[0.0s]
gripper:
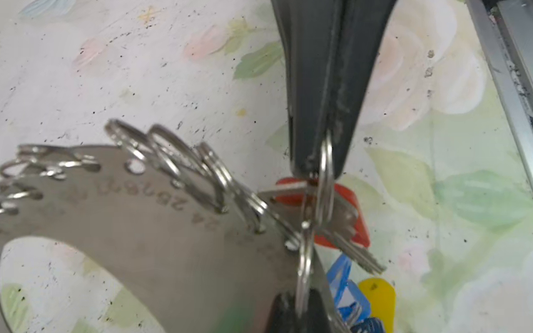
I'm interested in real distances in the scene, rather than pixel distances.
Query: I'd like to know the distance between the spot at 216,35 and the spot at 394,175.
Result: 19.9 cm
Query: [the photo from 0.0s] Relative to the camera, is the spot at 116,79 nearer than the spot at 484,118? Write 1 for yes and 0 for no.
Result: 0
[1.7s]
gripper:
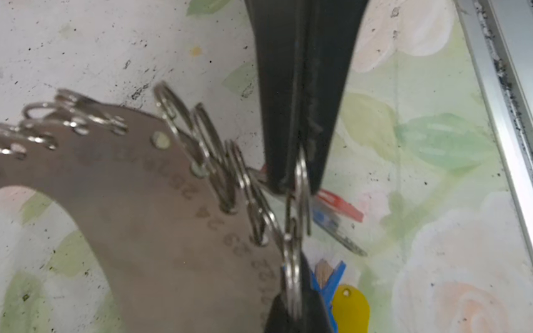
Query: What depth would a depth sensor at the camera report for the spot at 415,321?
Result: 19.2 cm
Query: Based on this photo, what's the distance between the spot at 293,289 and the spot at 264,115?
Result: 3.6 cm
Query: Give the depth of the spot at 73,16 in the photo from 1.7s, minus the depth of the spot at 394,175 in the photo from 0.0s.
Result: 8.1 cm
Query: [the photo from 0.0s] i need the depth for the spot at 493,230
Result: 21.4 cm
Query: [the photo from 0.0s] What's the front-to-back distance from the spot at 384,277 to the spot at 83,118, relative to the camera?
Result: 14.2 cm
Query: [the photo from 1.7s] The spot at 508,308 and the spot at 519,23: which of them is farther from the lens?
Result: The spot at 519,23
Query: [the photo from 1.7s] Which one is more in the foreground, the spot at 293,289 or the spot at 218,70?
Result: The spot at 293,289
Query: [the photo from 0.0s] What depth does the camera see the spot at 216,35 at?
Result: 36.0 cm
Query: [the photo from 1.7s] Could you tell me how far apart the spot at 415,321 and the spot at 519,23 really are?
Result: 16.5 cm
